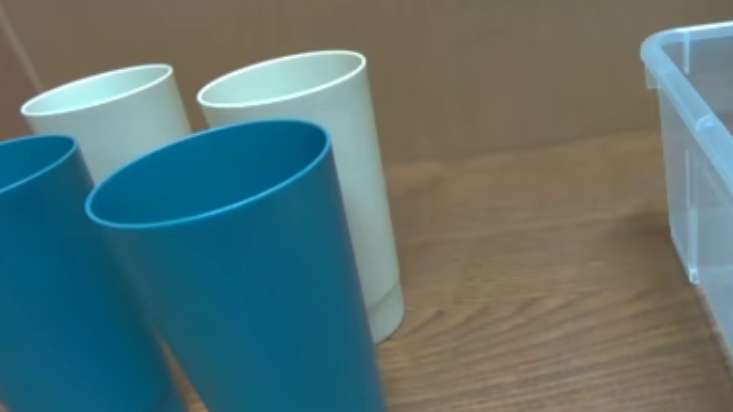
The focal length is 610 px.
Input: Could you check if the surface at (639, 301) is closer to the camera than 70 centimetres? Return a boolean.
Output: True
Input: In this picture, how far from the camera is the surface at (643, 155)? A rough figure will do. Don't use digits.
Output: Fifty-three centimetres.
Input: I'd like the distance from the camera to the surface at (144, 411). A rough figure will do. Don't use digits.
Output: Thirty-three centimetres.
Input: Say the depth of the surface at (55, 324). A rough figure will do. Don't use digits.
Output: Twenty-nine centimetres.
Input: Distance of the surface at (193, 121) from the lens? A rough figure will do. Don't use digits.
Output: Sixty-five centimetres.
